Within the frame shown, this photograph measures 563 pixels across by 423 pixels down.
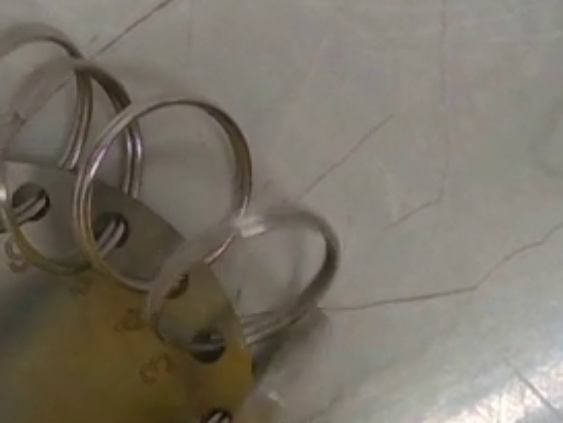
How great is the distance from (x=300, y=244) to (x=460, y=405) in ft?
0.097

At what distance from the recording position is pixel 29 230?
9.1 cm

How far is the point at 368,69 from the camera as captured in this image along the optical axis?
99 millimetres

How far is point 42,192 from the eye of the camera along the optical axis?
9.1cm

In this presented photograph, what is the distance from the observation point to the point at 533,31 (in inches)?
4.01

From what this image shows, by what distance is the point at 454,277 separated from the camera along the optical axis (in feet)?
0.339

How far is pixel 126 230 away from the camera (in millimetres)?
92

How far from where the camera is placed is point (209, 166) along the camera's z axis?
0.096m

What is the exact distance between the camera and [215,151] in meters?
0.096

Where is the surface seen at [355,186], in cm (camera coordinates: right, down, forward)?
(0.9, -0.3, 10.0)

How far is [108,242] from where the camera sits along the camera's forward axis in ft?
0.301

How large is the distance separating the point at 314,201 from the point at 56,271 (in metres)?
0.032

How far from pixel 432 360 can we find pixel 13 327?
0.051 meters

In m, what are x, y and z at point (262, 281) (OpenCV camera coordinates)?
(-0.002, 0.008, 0.098)

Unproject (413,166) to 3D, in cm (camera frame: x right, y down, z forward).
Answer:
(1.6, -0.6, 10.1)

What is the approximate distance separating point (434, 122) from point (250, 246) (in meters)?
0.027

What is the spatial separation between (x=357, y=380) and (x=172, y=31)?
0.158 ft
